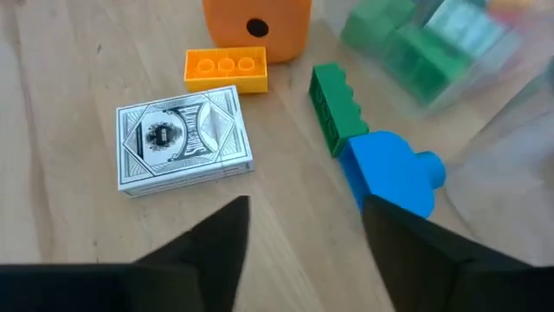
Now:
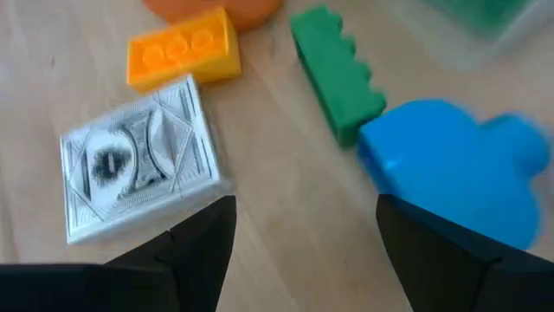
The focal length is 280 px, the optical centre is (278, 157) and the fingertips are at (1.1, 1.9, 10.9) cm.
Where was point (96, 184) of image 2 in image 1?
[149, 147]
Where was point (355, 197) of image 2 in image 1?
[338, 188]
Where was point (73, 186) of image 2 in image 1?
[127, 146]
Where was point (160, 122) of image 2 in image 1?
[208, 112]
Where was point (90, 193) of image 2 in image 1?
[143, 154]
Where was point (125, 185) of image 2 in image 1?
[175, 152]
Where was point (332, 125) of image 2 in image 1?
[331, 138]
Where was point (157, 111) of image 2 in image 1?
[207, 104]
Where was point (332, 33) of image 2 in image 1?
[340, 80]
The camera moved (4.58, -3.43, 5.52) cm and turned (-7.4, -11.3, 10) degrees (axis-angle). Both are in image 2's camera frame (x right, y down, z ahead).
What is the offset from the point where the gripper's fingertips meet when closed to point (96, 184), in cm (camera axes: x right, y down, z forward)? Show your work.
Same point in image 1: (149, 147)
Lens distortion: small
Corrected for the turn = (149, 147) rotated by (7.4, 11.3, -10) degrees = (207, 129)
Parallax in x = 207 - 96 = 111 px
Pixels from centre = 207 - 278 = -71 px
Depth = (focal length × move right - pixels from centre × move ahead) / parallax = (280 × 4.58 - (-71) × 5.52) / 111 = (1282.4 - (-391.92)) / 111 = 1674.32 / 111 = 15.1 cm
Right of the camera ≈ -10.0 cm
Down from the camera ≈ 1.5 cm
From the fingertips = (right, down, depth) - fingertips = (-10.0, 1.5, 15.1) - (1.1, 1.9, 10.9) = (-11.1, -0.4, 4.2) cm
Between the fingers? no
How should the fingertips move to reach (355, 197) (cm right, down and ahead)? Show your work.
Same point in image 1: (338, 188)
Lens distortion: small
Corrected for the turn = (338, 188) rotated by (7.4, 11.3, -10) degrees = (400, 136)
Parallax in y = 136 - 197 = -61 px
Pixels from centre = 136 - 157 = -21 px
Depth = (focal length × move down - pixels from centre × move ahead) / parallax = (280 × (-3.43) - (-21) × 5.52) / (-61) = (-960.4 - (-115.92)) / (-61) = -844.48 / (-61) = 13.8 cm
Right of the camera = (x - centre x) × depth / focal length = (355 - 278) × 13.8 / 280 = 3.8 cm
Down from the camera = (y - centre y) × depth / focal length = (197 - 157) × 13.8 / 280 = 2.0 cm
From the fingertips = (right, down, depth) - fingertips = (3.8, 2.0, 13.8) - (1.1, 1.9, 10.9) = (2.7, 0.1, 2.9) cm
Between the fingers? no
